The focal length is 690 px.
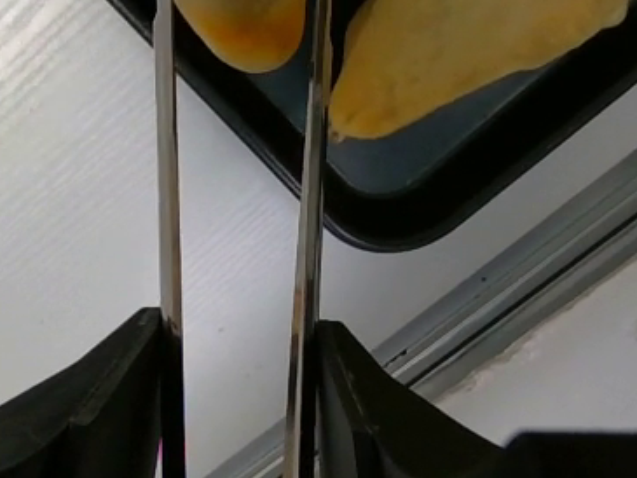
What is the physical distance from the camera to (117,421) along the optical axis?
9.8cm

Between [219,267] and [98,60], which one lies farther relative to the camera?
[219,267]

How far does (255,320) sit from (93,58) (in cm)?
13.4

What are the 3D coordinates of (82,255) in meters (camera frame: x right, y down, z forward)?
(-0.100, 0.007, 0.286)

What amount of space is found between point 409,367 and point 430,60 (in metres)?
0.166

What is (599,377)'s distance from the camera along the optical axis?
35.8 centimetres

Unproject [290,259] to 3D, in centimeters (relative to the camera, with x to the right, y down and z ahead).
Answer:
(-1.3, 0.9, 30.5)

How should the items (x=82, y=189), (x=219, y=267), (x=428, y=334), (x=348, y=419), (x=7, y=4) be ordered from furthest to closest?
(x=428, y=334), (x=219, y=267), (x=82, y=189), (x=7, y=4), (x=348, y=419)

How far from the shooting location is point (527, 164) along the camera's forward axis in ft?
0.921

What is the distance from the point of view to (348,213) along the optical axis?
0.287 metres

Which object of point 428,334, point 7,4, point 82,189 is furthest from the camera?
point 428,334

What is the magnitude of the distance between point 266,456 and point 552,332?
0.511 feet

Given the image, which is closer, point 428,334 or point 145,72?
point 145,72

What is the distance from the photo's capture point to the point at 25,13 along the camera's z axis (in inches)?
9.54

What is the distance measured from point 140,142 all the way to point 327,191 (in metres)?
0.078

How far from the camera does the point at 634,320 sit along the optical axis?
1.133ft

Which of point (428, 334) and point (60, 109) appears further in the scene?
point (428, 334)

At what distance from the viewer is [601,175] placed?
1.043 ft

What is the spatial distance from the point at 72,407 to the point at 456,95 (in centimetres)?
18.8

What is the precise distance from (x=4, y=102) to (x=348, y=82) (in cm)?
13.0

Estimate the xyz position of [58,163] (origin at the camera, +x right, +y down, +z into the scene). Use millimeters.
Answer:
(-104, -30, 267)

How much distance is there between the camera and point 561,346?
0.344 metres

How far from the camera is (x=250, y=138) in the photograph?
255mm
